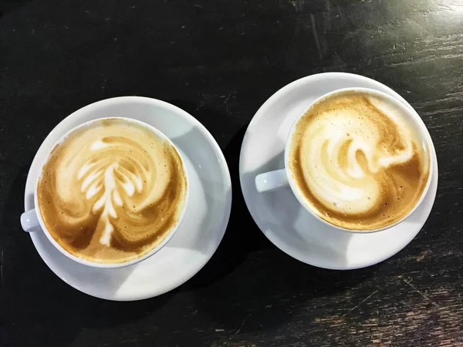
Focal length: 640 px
Input: What's the minimum gripper opening that fits around the white coffee cup at 287,176?
A: 3.1 centimetres B: 9.7 centimetres C: 17.2 centimetres D: 5.5 centimetres
Output: B
Input: Before I pick it up, is the white saucer at 193,223 wider than 34 centimetres?
A: Yes B: No
Output: B
Input: Looking at the picture, what's the actual width of the cappuccino cup with swirl latte art at 356,160?
A: 9.8 centimetres B: 13.9 centimetres
Output: A
